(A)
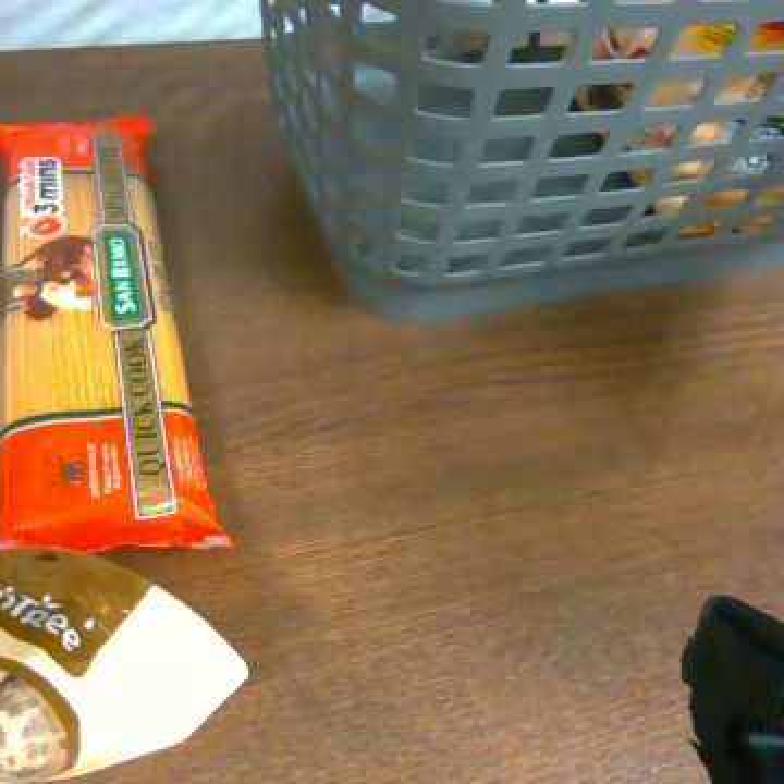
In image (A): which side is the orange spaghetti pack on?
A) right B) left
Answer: B
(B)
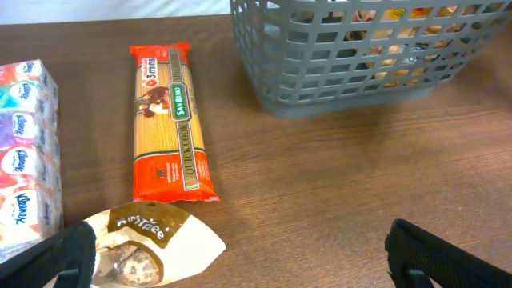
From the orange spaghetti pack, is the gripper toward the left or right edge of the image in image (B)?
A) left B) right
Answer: B
